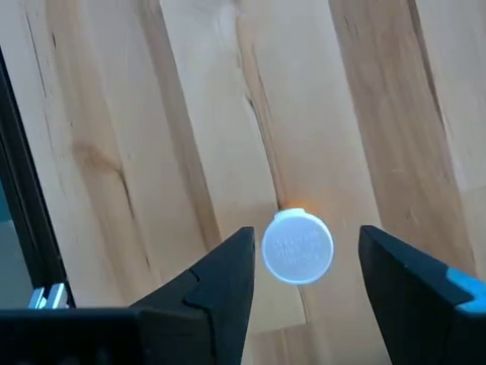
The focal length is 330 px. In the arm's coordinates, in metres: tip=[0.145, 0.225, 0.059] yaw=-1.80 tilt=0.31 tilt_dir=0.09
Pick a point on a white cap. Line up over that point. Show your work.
White cap: pixel (311, 251)
Spot straight below the gripper: (313, 234)
Offset right in the image ≈ -0.001 m
Offset up in the image ≈ -0.006 m
Image right, in the arm's axes = (cos(yaw), sin(yaw)) = (cos(-1.80), sin(-1.80)) = (-0.227, -0.974)
Image up, in the arm's axes = (-sin(yaw), cos(yaw)) = (0.974, -0.227)
Move = offset right × image right + offset up × image up = -0.001 × (-0.227, -0.974) + (-0.006) × (0.974, -0.227) = (-0.006, 0.002) m
Goal = tip + move = (0.145, 0.225) + (-0.006, 0.002) = (0.139, 0.227) m
Length of the move = √((-0.006)² + 0.002²) = 0.006 m
Already lined up (within 0.02 m)? 0.006 < 0.02, so yes
